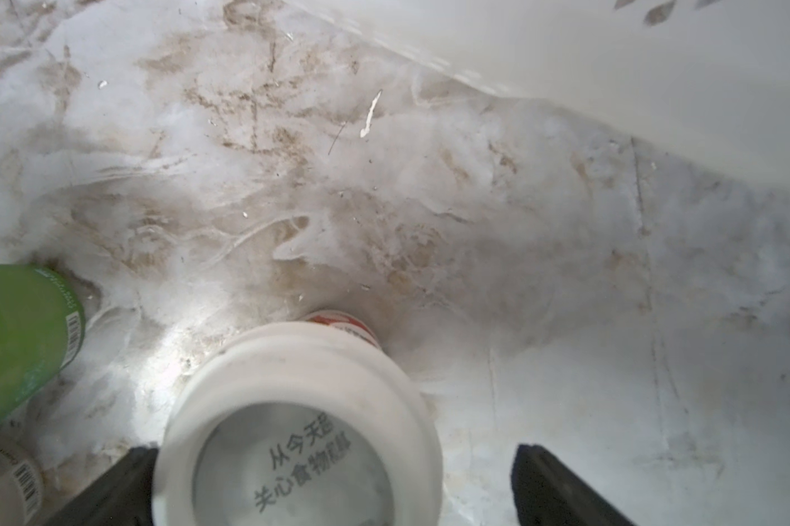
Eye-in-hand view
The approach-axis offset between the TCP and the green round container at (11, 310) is 4 centimeters.
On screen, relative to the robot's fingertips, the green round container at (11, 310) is higher.
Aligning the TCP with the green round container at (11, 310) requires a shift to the left.
